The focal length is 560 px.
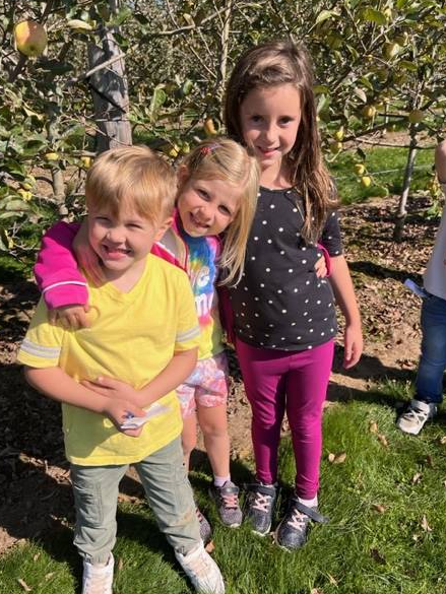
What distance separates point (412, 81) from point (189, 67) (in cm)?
242

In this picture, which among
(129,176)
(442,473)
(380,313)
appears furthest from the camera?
(380,313)

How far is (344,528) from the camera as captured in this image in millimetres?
2355

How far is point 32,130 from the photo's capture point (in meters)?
2.14

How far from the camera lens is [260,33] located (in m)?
3.65

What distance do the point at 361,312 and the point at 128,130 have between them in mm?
2352

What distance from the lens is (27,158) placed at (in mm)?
1982

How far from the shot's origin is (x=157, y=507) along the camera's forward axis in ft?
6.28

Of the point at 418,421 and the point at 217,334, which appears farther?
the point at 418,421

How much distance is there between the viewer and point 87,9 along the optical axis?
1.98m

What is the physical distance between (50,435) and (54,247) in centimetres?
171

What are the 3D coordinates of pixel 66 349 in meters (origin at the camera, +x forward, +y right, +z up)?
(1.51, -0.42, -0.14)

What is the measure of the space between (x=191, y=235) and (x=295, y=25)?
237cm

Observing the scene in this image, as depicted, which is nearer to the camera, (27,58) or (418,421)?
(27,58)

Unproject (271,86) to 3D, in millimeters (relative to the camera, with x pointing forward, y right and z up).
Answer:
(1625, 142, 612)

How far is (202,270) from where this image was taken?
1778mm

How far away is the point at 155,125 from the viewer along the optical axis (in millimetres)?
2497

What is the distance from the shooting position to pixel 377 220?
604 centimetres

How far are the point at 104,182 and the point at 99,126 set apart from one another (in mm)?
1556

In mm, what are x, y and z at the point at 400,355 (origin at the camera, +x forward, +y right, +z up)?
(3718, 1176, -390)

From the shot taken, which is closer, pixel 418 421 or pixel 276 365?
pixel 276 365

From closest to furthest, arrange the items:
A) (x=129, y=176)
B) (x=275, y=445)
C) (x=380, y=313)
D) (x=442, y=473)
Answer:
(x=129, y=176) < (x=275, y=445) < (x=442, y=473) < (x=380, y=313)

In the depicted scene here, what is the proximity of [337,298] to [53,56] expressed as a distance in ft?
6.82
